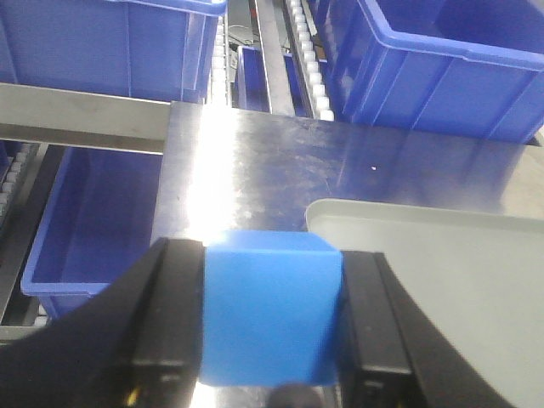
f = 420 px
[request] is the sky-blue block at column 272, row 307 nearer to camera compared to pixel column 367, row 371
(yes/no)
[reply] no
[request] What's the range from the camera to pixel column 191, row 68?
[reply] 52.1 cm
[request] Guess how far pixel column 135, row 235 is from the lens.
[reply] 100.2 cm
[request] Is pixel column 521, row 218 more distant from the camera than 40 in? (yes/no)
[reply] no
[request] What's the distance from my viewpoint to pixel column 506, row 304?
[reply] 38.8 cm
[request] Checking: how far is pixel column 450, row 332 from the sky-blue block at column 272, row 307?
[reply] 30.5 cm
